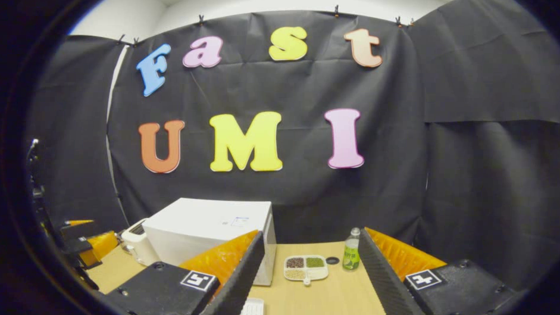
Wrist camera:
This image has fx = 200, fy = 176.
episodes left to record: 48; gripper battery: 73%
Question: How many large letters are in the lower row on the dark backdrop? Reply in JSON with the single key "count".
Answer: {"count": 3}

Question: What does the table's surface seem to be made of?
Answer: It seems to be made of light-coloured wood.

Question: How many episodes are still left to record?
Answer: There are 48 episodes left to record.

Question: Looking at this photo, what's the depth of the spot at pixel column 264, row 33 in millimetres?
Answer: The camera depth at the spot at pixel column 264, row 33 is 823 mm.

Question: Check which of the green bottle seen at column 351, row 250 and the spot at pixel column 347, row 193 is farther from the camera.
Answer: Of the green bottle seen at column 351, row 250 and the spot at pixel column 347, row 193, the one with the larger depth is the spot at pixel column 347, row 193.

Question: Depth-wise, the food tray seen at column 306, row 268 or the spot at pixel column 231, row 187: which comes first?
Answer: Out of the food tray seen at column 306, row 268 and the spot at pixel column 231, row 187, closest to the camera is the food tray seen at column 306, row 268.

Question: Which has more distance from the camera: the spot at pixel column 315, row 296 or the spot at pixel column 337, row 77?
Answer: Of the spot at pixel column 337, row 77 and the spot at pixel column 315, row 296, the one sitting further away is the spot at pixel column 337, row 77.

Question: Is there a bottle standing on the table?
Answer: Yes, a bottle is standing on the table.

